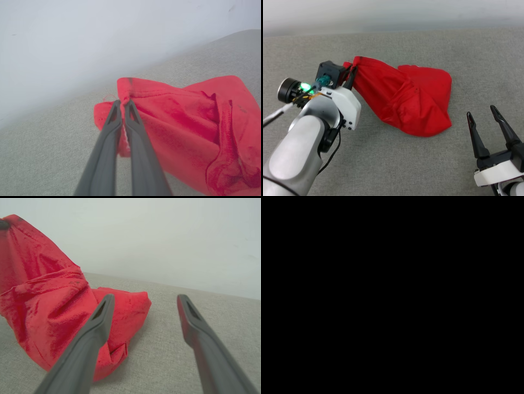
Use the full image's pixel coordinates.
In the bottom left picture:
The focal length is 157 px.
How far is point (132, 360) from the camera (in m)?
0.211
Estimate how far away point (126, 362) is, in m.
0.207
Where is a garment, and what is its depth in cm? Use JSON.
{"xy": [45, 304], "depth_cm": 17.8}
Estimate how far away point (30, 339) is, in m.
0.178
